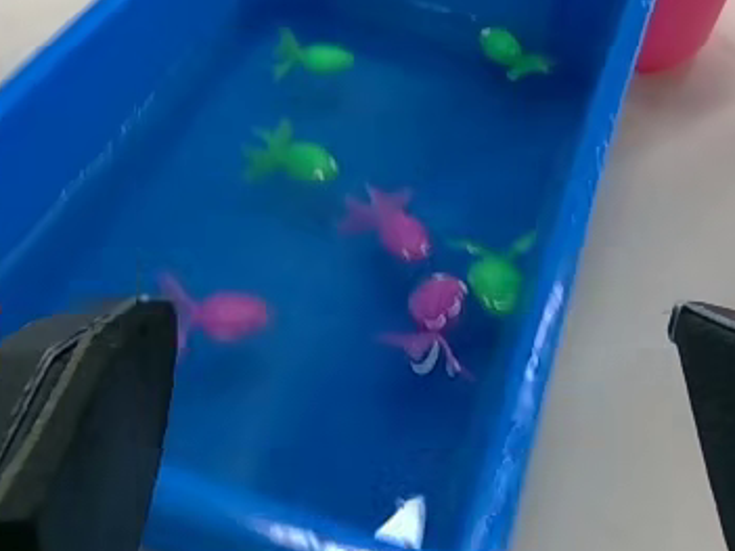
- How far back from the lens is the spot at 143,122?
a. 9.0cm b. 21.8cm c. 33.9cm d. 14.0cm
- c
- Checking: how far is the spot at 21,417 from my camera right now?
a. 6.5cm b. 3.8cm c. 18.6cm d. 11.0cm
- a
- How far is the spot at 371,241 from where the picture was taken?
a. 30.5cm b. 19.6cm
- a
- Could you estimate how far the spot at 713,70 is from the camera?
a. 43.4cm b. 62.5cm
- a
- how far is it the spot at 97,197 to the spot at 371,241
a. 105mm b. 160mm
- a
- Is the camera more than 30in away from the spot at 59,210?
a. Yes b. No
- b
